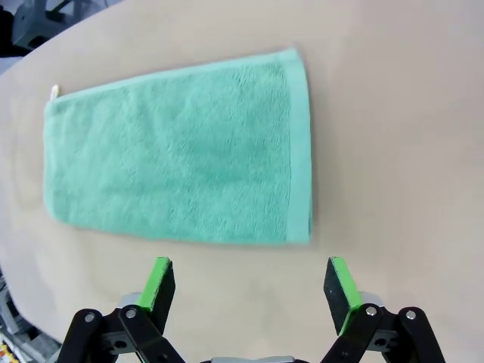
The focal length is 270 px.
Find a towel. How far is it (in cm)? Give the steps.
Pixel: (182, 151)
Edge pixels: (177, 69), (177, 240)
Span in pixels = 240 − 69 = 171 px
Physical span ≈ 17.1 cm
Distance = focal length × physical span / span in pixels = 270 × 17.1 / 171 = 27.0 cm
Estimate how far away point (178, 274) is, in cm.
30.5
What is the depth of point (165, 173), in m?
0.276
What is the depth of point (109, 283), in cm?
35.2
